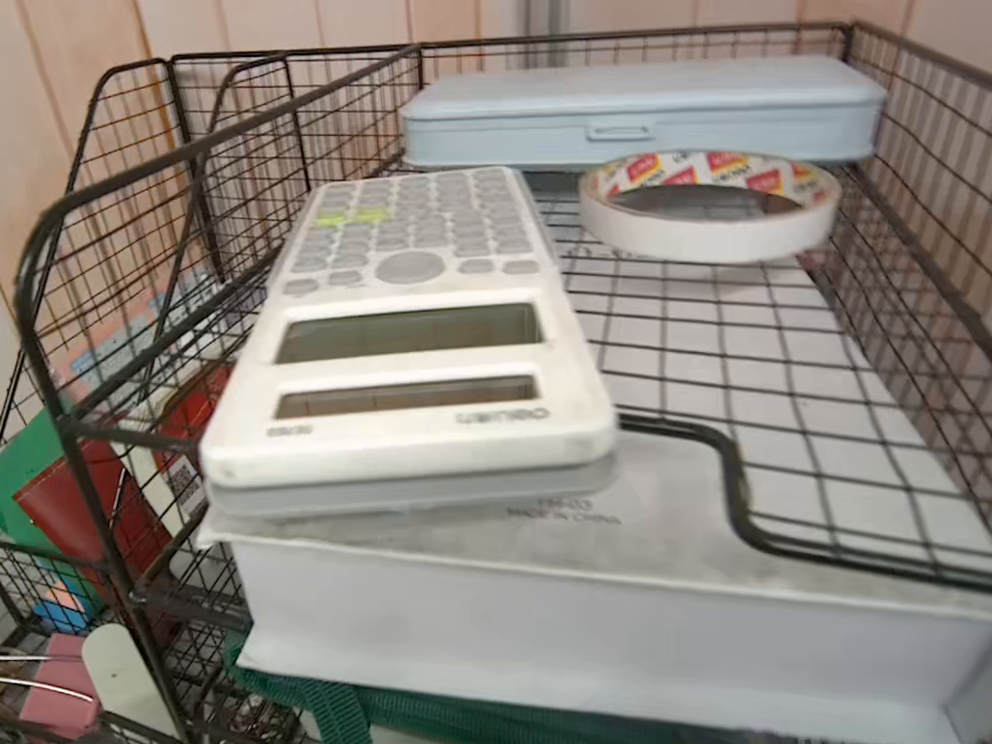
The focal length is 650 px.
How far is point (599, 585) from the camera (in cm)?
13.7
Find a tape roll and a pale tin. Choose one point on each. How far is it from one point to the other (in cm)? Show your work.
Tape roll: at (707, 228), depth ≈ 20.1 cm
Pale tin: at (645, 109), depth ≈ 27.6 cm
Gap across the image ≈ 6.6 cm
Depth gap = 27.6 − 20.1 = 7.5 cm
Distance = √(gap across the image² + depth gap²) = √(6.6² + 7.5²) = 10.0 cm
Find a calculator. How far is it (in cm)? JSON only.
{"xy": [415, 327], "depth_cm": 15.3}
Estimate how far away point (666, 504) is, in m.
0.15
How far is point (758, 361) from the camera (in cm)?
17.6
